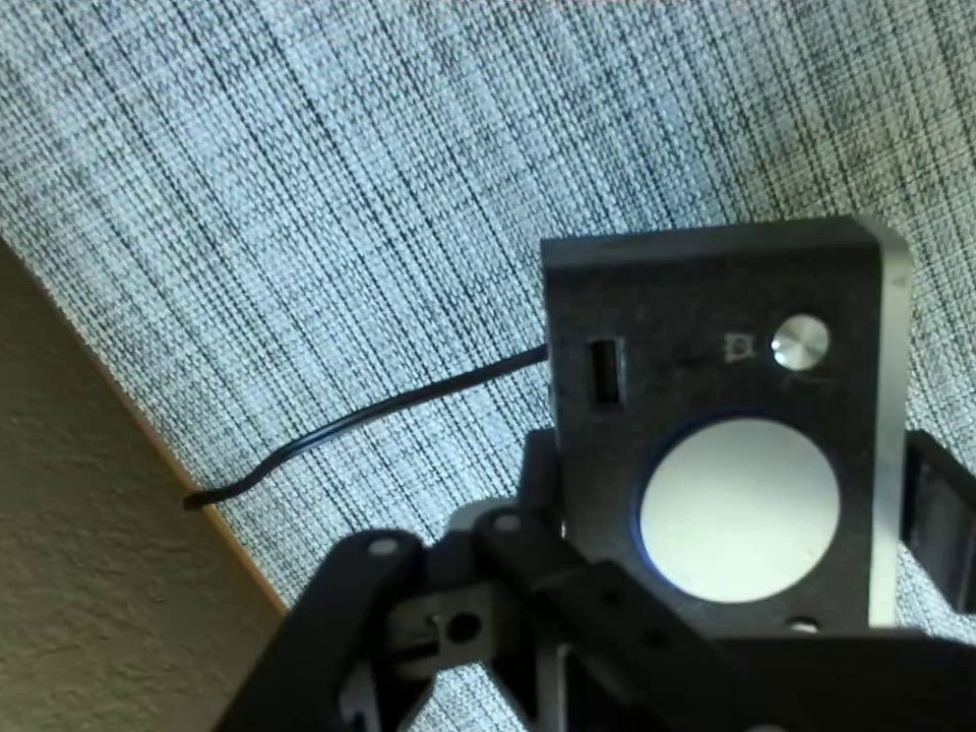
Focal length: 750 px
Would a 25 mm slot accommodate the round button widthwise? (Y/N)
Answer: N.
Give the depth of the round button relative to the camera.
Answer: 143 mm.
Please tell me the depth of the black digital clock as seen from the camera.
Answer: 138 mm.
